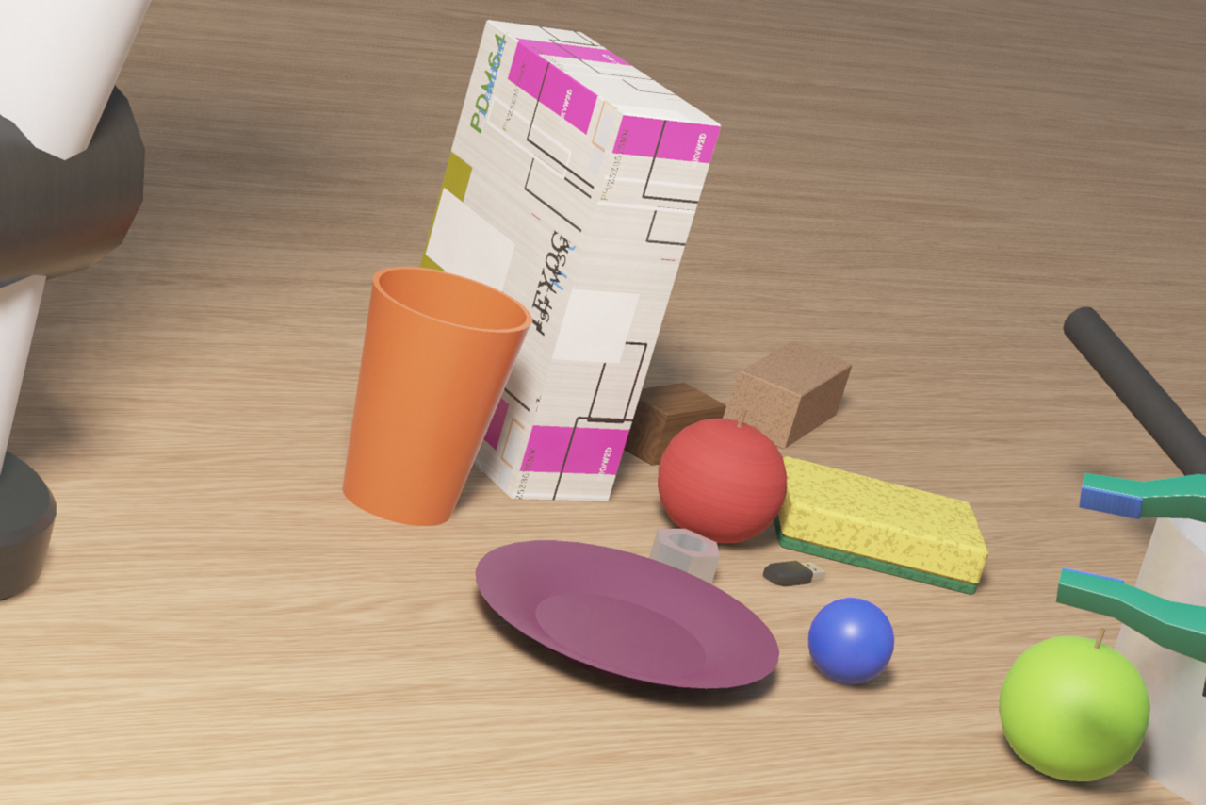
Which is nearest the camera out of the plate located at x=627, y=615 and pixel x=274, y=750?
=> pixel x=274, y=750
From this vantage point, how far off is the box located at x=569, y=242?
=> 1.63 meters
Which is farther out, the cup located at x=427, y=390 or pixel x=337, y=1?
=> pixel x=337, y=1
